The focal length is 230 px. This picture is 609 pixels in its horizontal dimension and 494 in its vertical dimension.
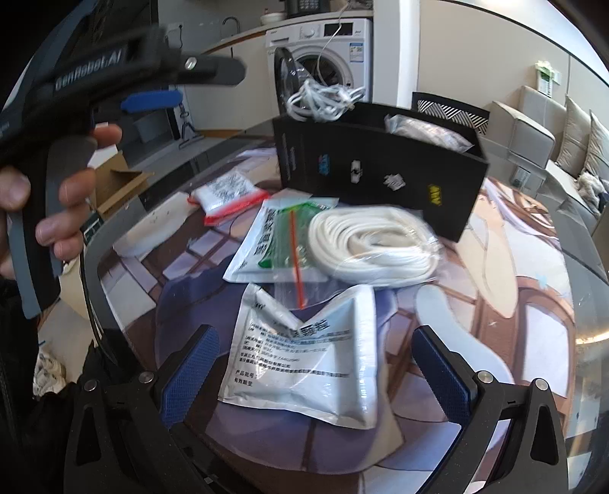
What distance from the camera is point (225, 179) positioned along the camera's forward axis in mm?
203

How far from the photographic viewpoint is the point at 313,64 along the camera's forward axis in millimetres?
887

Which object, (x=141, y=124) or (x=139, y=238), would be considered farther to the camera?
(x=141, y=124)

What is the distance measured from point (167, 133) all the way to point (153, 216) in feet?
9.085

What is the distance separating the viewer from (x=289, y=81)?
3.287 ft

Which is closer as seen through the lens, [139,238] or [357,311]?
[357,311]

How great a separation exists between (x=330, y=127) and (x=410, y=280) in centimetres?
12.4

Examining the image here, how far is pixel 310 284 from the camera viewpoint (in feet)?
0.432

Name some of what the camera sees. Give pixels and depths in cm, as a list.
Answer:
- rigid black box [377,171]: 16.3 cm
- white printed pouch [308,361]: 10.7 cm
- green-and-white sachet [271,235]: 16.6 cm

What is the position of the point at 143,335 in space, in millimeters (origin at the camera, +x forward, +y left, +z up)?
(124, 119, -50)

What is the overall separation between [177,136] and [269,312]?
96.01 inches

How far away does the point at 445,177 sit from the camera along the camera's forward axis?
13.6 cm

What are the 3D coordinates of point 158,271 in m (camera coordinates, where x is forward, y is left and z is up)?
(0.162, 0.131, -0.007)

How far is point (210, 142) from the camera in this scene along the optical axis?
169.1 cm

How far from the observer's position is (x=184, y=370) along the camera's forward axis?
7.0 cm

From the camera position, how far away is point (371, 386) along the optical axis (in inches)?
3.59

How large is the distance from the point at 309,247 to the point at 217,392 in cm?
9.9

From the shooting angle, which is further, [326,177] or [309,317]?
[326,177]
